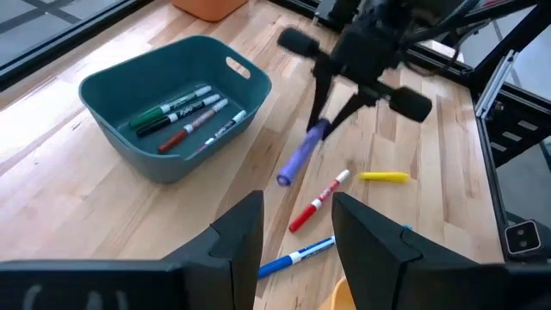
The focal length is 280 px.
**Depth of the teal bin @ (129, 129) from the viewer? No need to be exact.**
~37 cm.

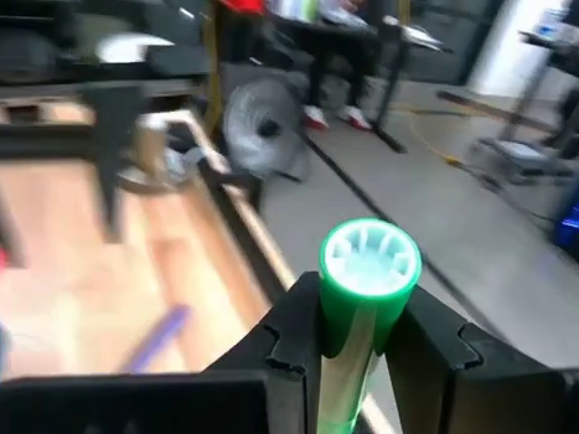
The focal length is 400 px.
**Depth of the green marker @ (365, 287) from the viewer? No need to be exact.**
~7 cm.

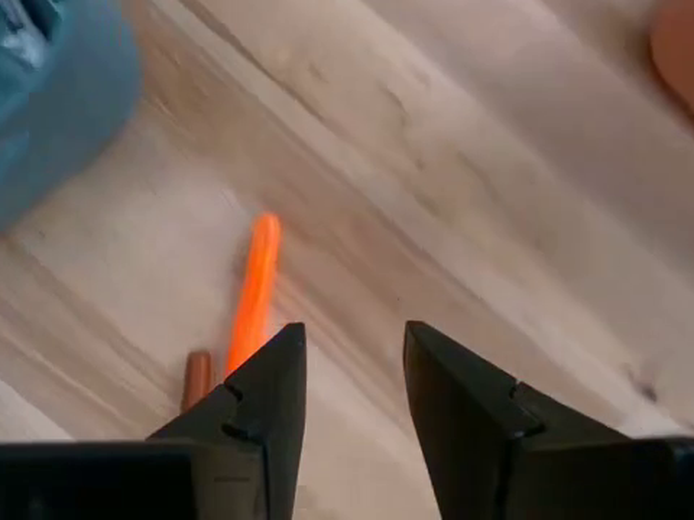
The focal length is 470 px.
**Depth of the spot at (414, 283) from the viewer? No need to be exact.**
~20 cm.

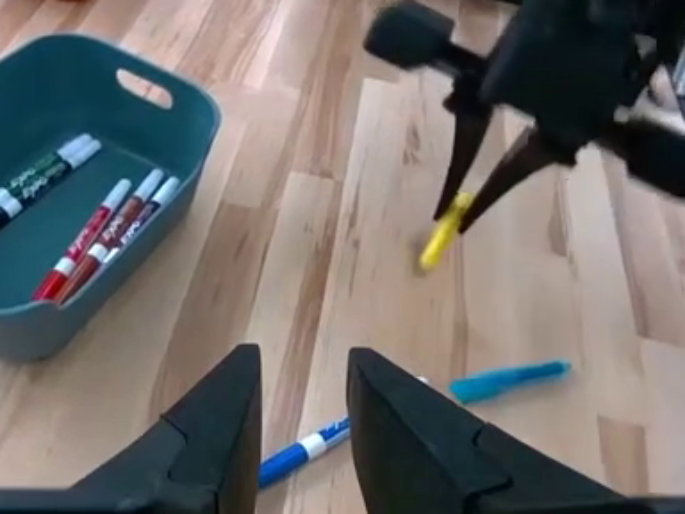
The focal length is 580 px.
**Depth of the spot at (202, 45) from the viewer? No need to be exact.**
~53 cm.

